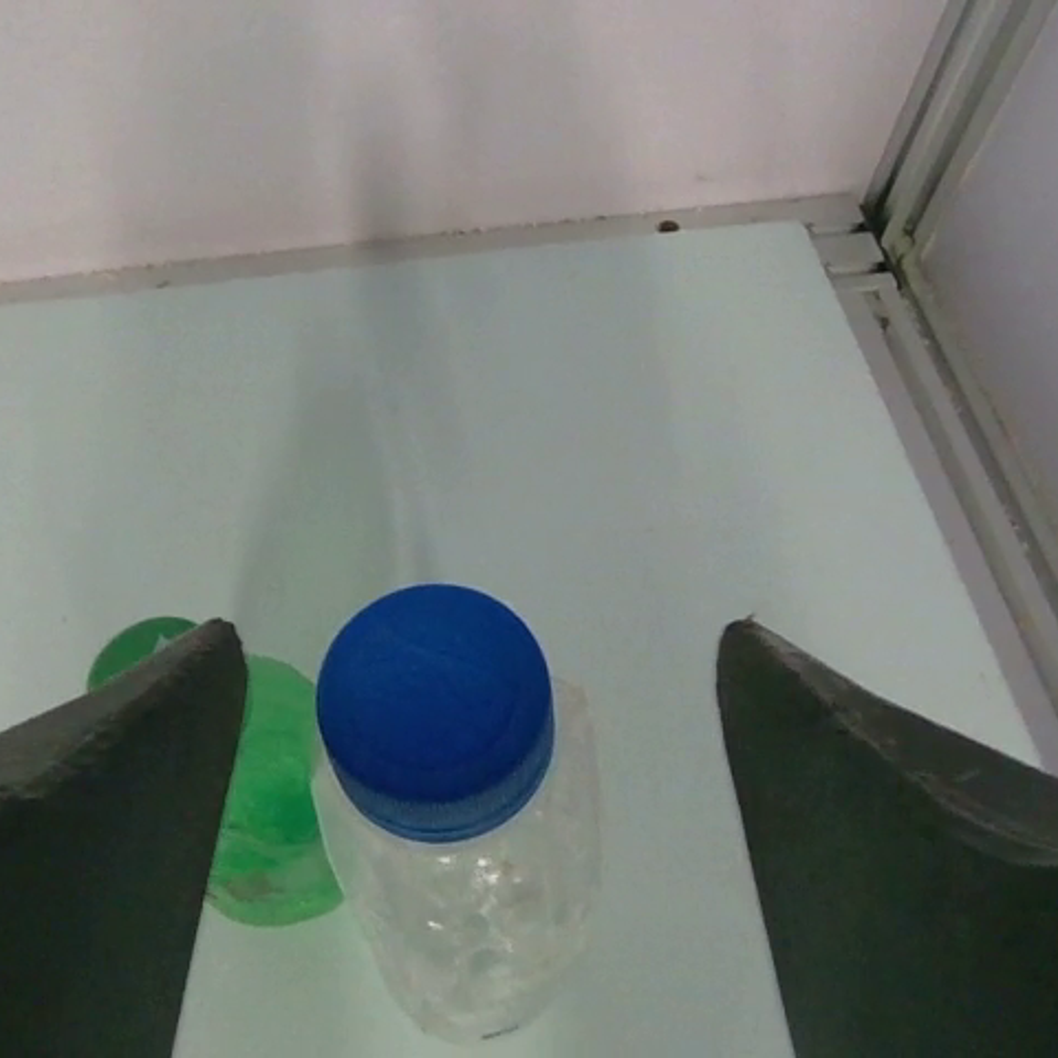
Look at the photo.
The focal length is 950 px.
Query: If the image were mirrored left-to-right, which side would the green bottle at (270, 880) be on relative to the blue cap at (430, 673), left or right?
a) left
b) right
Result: b
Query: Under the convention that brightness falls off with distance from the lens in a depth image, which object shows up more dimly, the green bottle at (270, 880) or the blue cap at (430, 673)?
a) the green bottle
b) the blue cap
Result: a
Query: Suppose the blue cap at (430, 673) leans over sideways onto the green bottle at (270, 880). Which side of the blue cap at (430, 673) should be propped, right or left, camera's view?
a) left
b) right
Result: a
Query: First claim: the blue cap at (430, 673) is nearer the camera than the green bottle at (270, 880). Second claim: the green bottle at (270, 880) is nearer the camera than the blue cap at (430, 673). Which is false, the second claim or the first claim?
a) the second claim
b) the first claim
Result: a
